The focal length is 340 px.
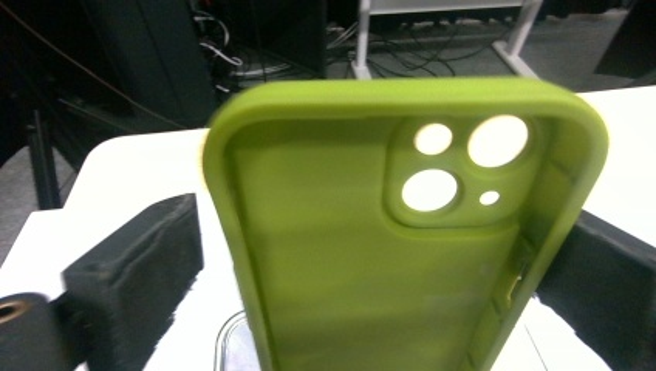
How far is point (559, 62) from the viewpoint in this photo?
166.4 centimetres

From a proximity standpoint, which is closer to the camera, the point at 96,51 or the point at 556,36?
the point at 96,51

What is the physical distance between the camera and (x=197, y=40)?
1.029 meters

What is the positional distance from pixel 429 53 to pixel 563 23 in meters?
0.922

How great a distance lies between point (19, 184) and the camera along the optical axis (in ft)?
3.837

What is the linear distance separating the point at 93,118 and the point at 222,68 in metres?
0.546

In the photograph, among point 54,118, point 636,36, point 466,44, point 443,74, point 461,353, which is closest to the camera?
point 461,353

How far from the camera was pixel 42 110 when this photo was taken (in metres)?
0.909

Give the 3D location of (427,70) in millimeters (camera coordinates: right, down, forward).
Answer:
(472, -548, 1589)

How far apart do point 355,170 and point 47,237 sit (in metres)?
0.255

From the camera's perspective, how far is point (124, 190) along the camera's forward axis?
0.274m

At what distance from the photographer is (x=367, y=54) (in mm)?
1674

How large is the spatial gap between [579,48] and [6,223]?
2.587m

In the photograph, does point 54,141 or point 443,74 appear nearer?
point 54,141

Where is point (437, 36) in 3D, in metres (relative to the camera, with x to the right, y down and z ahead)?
(0.583, -0.802, 1.792)

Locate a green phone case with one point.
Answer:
(387, 232)

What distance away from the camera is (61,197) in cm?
100.7

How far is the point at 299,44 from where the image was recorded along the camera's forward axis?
135.9 cm
